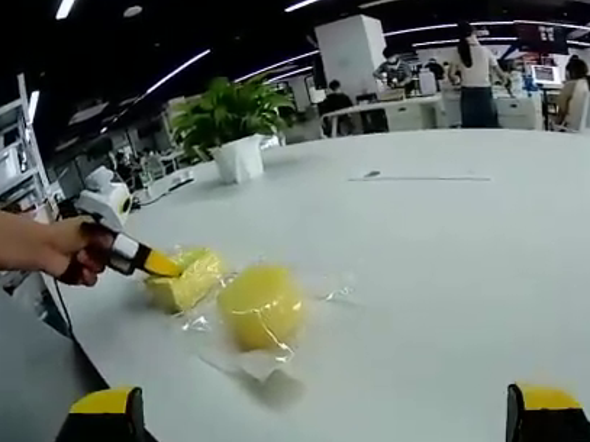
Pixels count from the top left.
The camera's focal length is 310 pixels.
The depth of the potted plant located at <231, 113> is 0.780 m.
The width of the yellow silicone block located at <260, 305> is 0.067 m.
